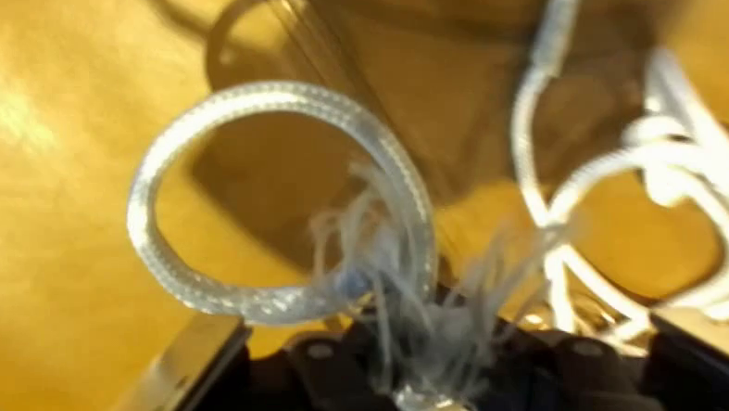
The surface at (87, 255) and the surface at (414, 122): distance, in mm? 138 mm
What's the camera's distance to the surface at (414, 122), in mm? 235 mm
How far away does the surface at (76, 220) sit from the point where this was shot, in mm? 254 mm
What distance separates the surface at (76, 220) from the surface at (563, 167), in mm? 180 mm
